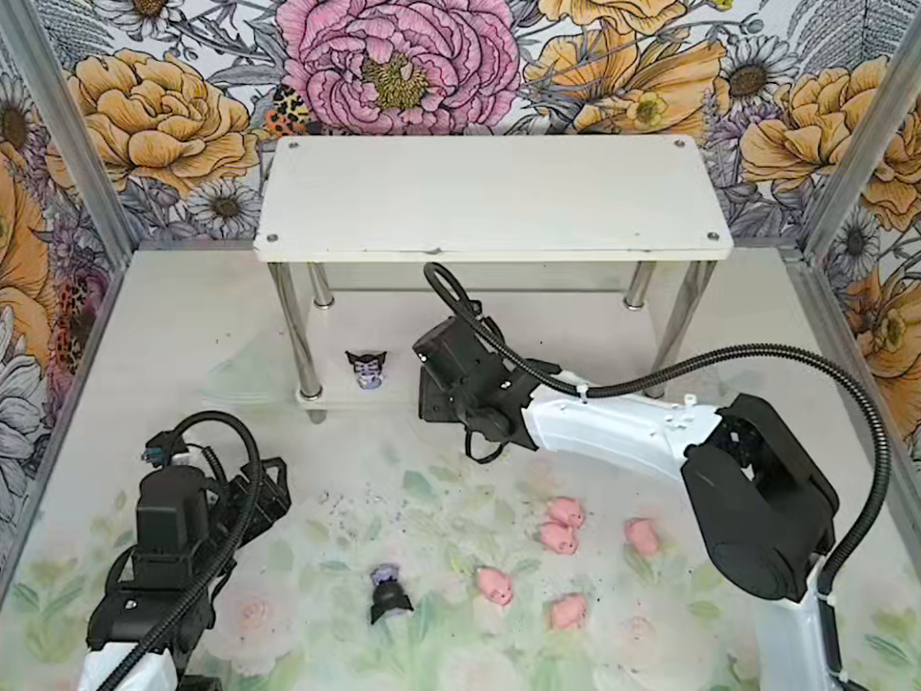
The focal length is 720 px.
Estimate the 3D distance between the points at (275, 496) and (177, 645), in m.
0.20
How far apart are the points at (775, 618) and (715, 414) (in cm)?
17.8
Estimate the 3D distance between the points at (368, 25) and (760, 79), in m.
0.56
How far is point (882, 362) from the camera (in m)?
1.11
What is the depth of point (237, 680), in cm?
80.2
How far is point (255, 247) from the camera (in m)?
0.75
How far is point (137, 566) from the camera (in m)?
0.63
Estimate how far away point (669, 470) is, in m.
0.57
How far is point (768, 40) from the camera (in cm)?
99.7
